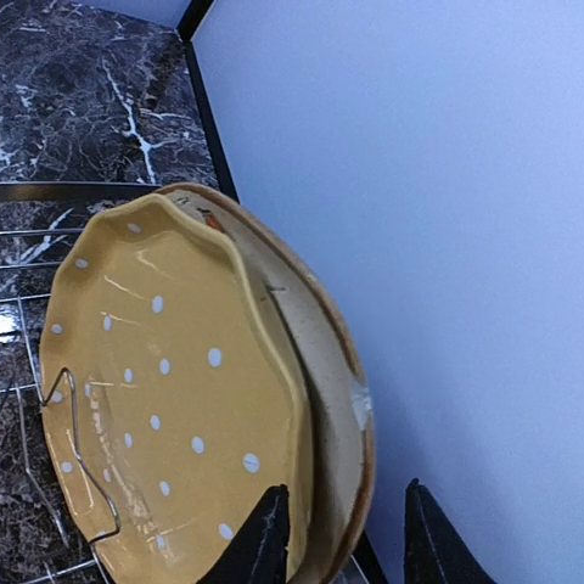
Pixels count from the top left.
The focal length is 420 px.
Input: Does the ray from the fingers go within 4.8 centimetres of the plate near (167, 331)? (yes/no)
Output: No
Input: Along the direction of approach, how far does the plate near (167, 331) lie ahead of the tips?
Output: Roughly 7.8 centimetres
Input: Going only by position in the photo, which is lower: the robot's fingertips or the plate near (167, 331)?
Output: The robot's fingertips
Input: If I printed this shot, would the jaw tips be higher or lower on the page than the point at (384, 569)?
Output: Higher
